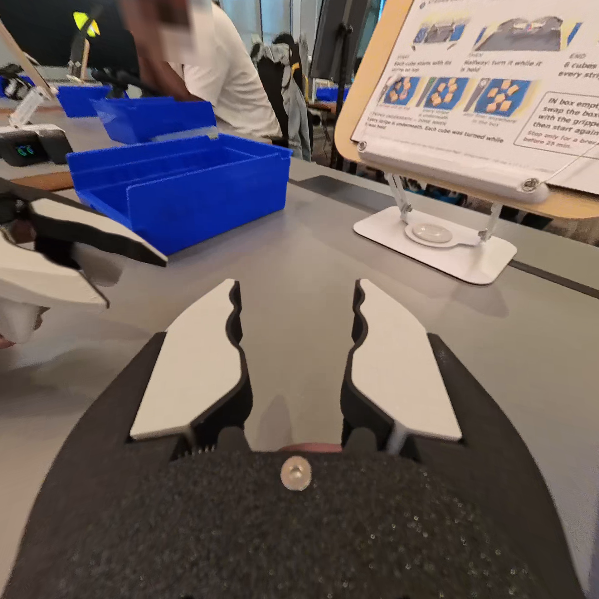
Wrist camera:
How far back from the lens is the spot at (292, 302)?
(A) 19.8 cm
(B) 29.8 cm
Answer: (B)
Give me the direct distance from the table near (324, 259) to the white shirt near (233, 81).
(A) 117.6 cm
(B) 25.9 cm
(C) 55.2 cm
(D) 250.8 cm
Answer: (A)
Length of the straight line joining the spot at (233, 127) and the spot at (292, 302)?
(A) 125.4 cm
(B) 229.4 cm
Answer: (A)
what depth is the spot at (16, 374) at
(A) 4.8 cm
(B) 10.3 cm
(C) 21.9 cm
Answer: (C)
The spot at (573, 211) to the spot at (16, 374), how far?
(A) 23.2 cm
(B) 51.6 cm
(C) 15.5 cm
(D) 34.6 cm
Answer: (B)
I wonder if the spot at (573, 211) is further away from the camera than the table near (324, 259).
(A) Yes
(B) No
Answer: (B)
Compared with the spot at (445, 153), is the spot at (233, 127) closer to the camera?
(A) No
(B) Yes
Answer: (A)
Range to the white shirt near (233, 81)?
(A) 108.2 cm
(B) 164.8 cm
(C) 71.1 cm
Answer: (A)
